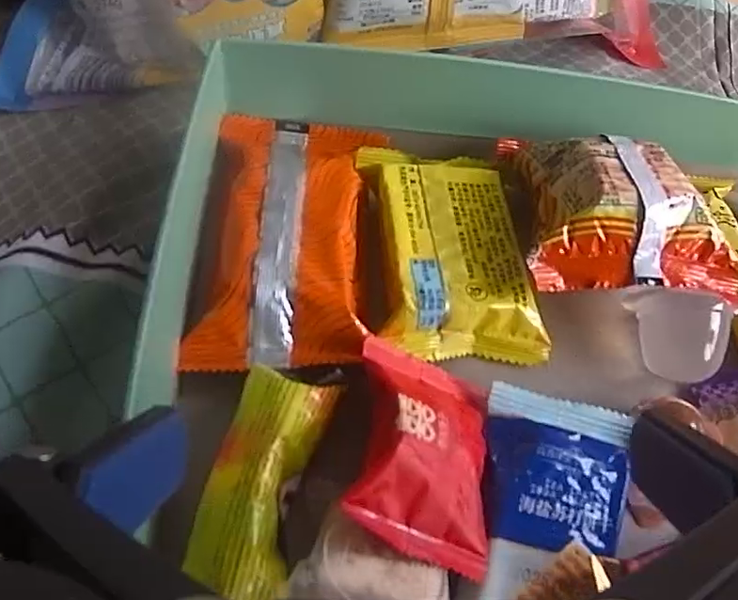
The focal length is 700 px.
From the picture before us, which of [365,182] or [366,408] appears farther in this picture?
[365,182]

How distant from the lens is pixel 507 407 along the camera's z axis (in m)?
0.225

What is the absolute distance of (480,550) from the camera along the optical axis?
0.622ft

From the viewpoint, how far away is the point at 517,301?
238 millimetres

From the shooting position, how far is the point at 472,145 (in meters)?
0.285

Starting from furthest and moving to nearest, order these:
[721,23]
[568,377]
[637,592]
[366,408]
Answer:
[721,23] > [568,377] > [366,408] > [637,592]

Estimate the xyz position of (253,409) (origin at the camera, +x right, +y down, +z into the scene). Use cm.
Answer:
(-3.4, 3.2, 20.1)

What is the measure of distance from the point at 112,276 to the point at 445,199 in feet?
0.418

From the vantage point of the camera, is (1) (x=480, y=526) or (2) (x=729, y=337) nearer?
(1) (x=480, y=526)

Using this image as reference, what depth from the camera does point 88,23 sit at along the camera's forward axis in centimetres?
29.8

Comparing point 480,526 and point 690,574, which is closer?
point 690,574

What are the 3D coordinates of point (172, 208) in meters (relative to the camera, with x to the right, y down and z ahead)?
(-0.060, -0.027, 0.205)

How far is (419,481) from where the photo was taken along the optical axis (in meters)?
0.187

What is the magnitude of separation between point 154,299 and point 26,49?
0.684ft

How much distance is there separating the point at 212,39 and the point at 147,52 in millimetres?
34

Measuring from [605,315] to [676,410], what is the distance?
0.162 ft

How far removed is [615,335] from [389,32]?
7.11 inches

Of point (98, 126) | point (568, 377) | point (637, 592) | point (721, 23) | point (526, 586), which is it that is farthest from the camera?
point (721, 23)

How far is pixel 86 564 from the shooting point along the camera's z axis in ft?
0.232

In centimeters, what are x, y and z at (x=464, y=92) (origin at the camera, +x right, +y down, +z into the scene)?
(3.8, -8.3, 27.1)

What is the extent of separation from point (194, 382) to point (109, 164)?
0.110m

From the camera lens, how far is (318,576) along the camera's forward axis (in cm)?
16.6

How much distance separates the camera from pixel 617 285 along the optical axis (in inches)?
8.98
